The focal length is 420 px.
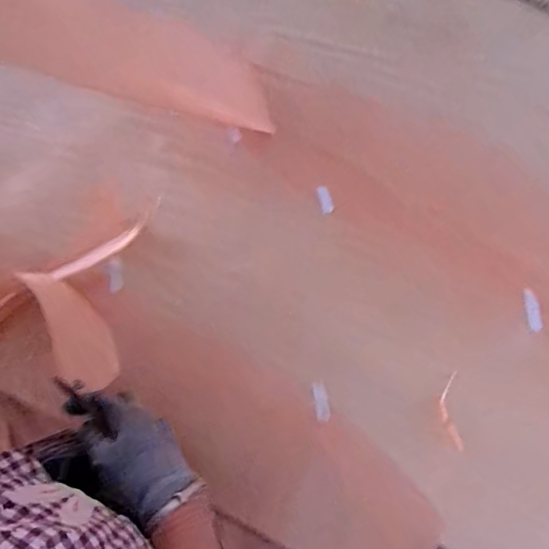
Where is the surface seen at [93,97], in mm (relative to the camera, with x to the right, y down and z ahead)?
(-253, -247, 588)

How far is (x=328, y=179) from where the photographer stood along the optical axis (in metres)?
0.554

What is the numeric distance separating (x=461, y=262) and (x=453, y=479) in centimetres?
24.7

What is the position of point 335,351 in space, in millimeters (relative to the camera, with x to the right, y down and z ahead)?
(72, 90, 497)

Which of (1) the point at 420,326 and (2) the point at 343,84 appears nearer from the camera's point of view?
(1) the point at 420,326

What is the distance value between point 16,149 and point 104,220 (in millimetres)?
185

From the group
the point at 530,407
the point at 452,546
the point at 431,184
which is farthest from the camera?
the point at 431,184

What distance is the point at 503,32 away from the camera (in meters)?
0.599

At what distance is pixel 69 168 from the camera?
0.561 meters

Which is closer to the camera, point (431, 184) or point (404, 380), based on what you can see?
point (404, 380)

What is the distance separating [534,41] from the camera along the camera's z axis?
59.0cm

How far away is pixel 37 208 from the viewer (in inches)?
21.83

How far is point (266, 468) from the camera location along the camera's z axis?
471 mm

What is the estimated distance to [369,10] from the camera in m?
0.639

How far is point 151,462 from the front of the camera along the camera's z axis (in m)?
0.341

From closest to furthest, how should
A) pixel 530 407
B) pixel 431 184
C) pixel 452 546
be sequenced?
pixel 452 546
pixel 530 407
pixel 431 184

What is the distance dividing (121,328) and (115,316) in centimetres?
1.7

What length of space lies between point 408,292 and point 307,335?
0.434ft

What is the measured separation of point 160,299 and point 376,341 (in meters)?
0.266

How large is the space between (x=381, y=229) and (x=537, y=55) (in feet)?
1.107

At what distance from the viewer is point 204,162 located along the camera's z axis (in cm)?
54.8

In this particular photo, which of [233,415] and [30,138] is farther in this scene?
[30,138]

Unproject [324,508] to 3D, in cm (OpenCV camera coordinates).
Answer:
(5.4, 25.4, 45.7)
